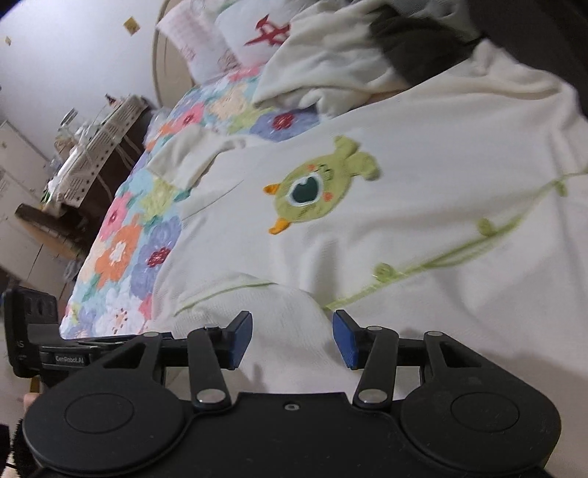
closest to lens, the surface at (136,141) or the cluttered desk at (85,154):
the cluttered desk at (85,154)
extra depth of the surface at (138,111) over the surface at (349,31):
81.9 centimetres
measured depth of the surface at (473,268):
18.1 centimetres
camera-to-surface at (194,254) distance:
36.8 centimetres
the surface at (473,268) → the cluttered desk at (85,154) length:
141.8 centimetres
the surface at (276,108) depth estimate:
45.6 centimetres
